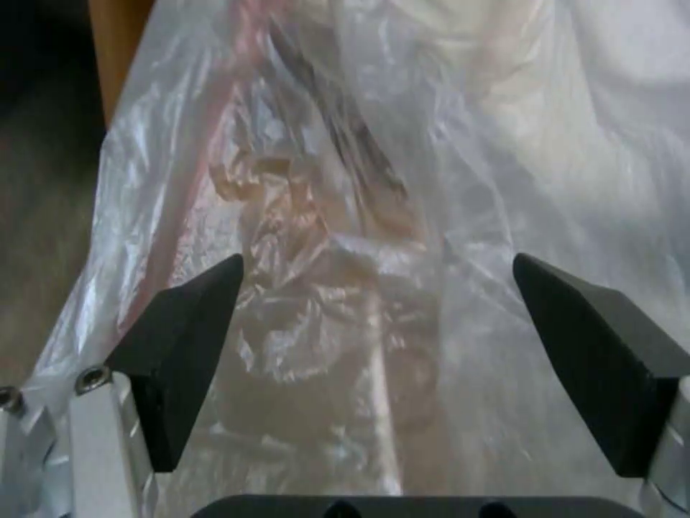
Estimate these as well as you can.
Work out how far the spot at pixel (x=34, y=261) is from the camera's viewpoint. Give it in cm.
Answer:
41.5 centimetres
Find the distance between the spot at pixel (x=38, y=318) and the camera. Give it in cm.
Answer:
39.0 centimetres
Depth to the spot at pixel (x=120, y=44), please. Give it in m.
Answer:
0.380 metres
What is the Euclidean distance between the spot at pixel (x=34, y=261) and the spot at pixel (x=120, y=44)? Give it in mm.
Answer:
220 millimetres
